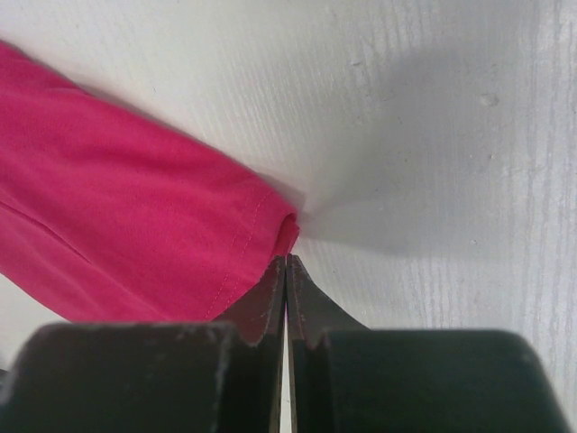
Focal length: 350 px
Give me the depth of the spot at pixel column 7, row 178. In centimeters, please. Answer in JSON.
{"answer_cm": 22.1}
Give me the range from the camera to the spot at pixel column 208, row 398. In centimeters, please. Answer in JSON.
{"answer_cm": 3.0}
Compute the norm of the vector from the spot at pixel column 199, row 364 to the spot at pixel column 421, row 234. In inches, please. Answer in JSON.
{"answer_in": 4.8}
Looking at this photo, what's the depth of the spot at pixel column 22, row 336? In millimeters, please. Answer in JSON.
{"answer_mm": 394}
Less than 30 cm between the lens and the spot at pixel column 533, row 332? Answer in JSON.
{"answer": true}
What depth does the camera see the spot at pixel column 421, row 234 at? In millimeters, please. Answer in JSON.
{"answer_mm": 138}
